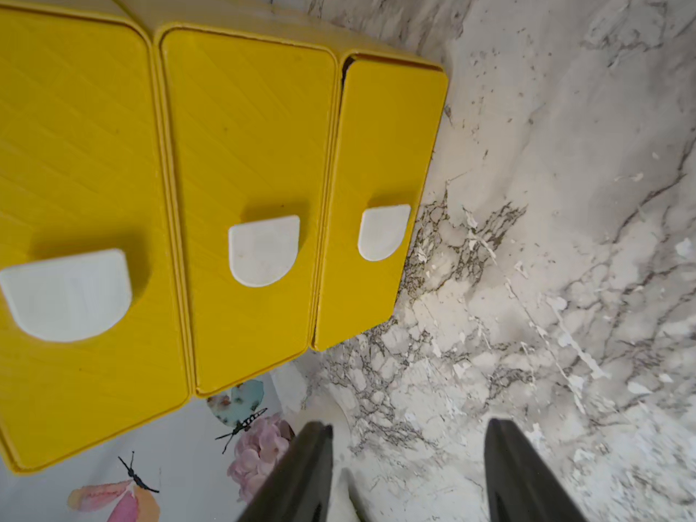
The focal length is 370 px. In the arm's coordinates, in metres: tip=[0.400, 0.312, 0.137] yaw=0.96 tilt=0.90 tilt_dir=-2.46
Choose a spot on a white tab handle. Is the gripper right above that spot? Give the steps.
White tab handle: pixel (70, 296)
Where the gripper would land: (610, 308)
Offset right in the image ≈ -0.113 m
Offset up in the image ≈ 0.019 m
Image right, in the arm's axes = (cos(yaw), sin(yaw)) = (cos(0.96), sin(0.96)) = (0.574, 0.819)
Image up, in the arm's axes = (-sin(yaw), cos(yaw)) = (-0.819, 0.574)
Move = offset right × image right + offset up × image up = -0.113 × (0.574, 0.819) + 0.019 × (-0.819, 0.574) = (-0.080, -0.082) m
Target = tip + move = (0.400, 0.312) + (-0.080, -0.082) = (0.320, 0.230) m
Distance to move = √((-0.080)² + (-0.082)²) = 0.115 m
Lined up (within 0.02 m)? 0.115 ≥ 0.02, so no
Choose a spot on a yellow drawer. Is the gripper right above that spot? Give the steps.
Yellow drawer: pixel (248, 92)
Where the gripper would land: (610, 308)
Offset right in the image ≈ -0.102 m
Offset up in the image ≈ 0.090 m
Image right, in the arm's axes = (cos(yaw), sin(yaw)) = (cos(0.96), sin(0.96)) = (0.574, 0.819)
Image up, in the arm's axes = (-sin(yaw), cos(yaw)) = (-0.819, 0.574)
Move = offset right × image right + offset up × image up = -0.102 × (0.574, 0.819) + 0.090 × (-0.819, 0.574) = (-0.132, -0.032) m
Target = tip + move = (0.400, 0.312) + (-0.132, -0.032) = (0.268, 0.280) m
Distance to move = √((-0.132)² + (-0.032)²) = 0.136 m
Lined up (within 0.02 m)? 0.136 ≥ 0.02, so no
